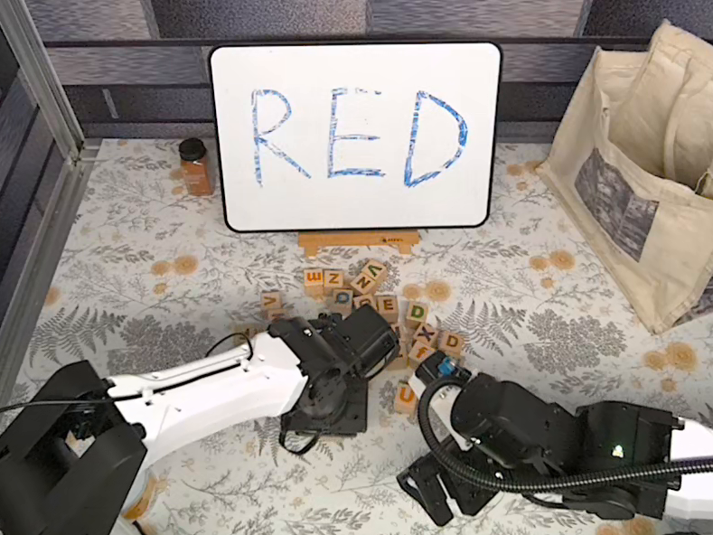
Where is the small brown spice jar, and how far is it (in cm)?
(196, 168), 110.0 cm
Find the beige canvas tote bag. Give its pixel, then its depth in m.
(661, 154), 1.055 m
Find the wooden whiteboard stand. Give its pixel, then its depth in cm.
(311, 240), 104.7 cm
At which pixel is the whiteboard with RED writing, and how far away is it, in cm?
(311, 136), 97.9 cm
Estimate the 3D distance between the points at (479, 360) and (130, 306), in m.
0.537
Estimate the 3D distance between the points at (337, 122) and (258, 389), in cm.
49.4
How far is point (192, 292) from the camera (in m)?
1.033
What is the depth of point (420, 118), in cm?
96.3
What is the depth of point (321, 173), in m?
0.998
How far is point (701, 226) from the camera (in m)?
0.849
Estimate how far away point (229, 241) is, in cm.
109.2
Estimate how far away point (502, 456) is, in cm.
55.4
